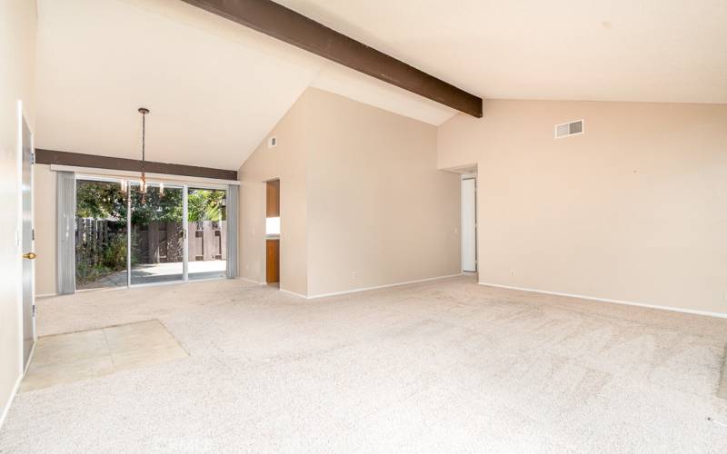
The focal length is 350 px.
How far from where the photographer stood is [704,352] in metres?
3.07

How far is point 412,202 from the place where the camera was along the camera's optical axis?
6855mm

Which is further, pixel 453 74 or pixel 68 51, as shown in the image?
pixel 453 74

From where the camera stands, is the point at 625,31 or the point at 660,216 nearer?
the point at 625,31

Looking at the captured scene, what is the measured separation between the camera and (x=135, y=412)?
210 cm

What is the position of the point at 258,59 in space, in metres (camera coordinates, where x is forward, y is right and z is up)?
(4.66, -1.41, 2.24)

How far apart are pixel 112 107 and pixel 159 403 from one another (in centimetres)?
469

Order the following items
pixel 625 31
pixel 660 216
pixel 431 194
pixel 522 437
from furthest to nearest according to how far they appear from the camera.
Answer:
pixel 431 194
pixel 660 216
pixel 625 31
pixel 522 437

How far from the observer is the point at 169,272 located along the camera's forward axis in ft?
24.1

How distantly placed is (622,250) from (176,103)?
6.88m

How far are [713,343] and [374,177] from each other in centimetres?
471

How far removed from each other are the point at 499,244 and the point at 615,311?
87.2 inches

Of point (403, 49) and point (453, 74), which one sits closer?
point (403, 49)

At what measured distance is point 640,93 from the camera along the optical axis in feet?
14.8

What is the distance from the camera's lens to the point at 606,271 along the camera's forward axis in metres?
5.16

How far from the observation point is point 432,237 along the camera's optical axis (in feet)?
23.7

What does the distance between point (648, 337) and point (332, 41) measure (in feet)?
15.2

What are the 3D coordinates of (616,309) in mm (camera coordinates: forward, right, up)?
(4676, 3403, -1106)

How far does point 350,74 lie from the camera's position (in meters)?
5.22

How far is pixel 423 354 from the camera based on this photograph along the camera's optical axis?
3.00m

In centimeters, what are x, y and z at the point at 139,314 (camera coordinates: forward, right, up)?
(453, -292, -114)

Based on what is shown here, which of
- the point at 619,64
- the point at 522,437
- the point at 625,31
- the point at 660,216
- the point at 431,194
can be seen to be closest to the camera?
the point at 522,437

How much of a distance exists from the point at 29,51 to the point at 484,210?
649cm
